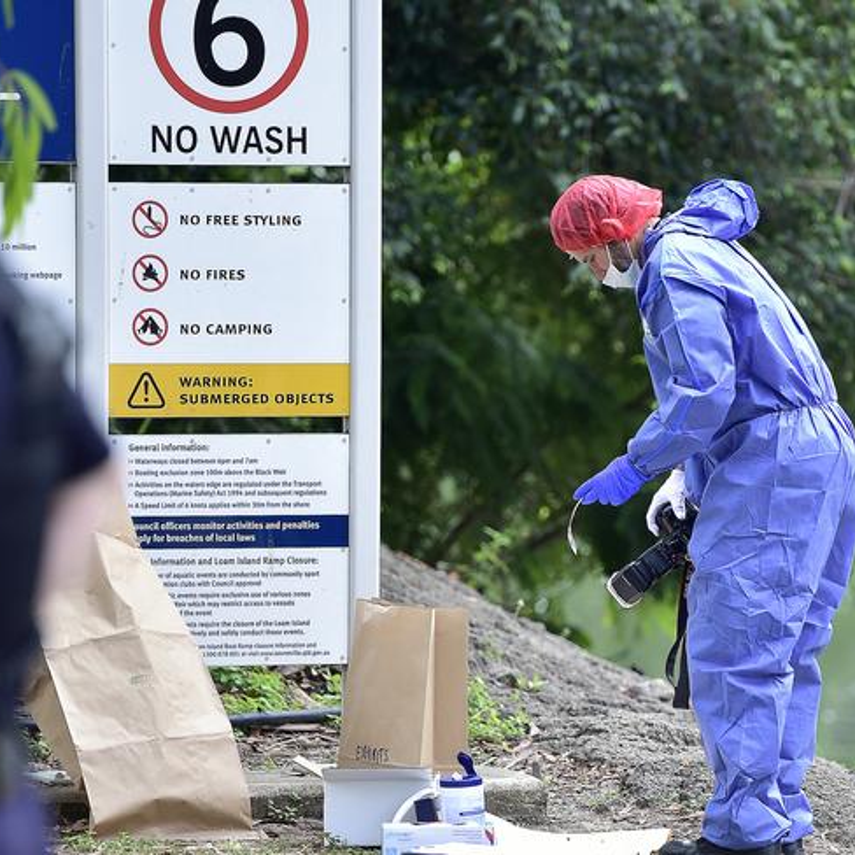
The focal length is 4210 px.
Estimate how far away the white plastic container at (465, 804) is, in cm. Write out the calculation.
Edges: (461, 775), (461, 825)
Real span ≈ 11.9 cm
Span in pixels = 825 - 775 = 50 px
Distance from the camera = focal length · real span / span in pixels = 4210 · 11.9 / 50 = 1002.0 cm
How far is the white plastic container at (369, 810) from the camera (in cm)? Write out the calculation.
Edges: (322, 786), (432, 786)
Real span ≈ 27.6 cm
Span in pixels = 432 - 322 = 110 px
Distance from the camera = focal length · real span / span in pixels = 4210 · 27.6 / 110 = 1056.3 cm
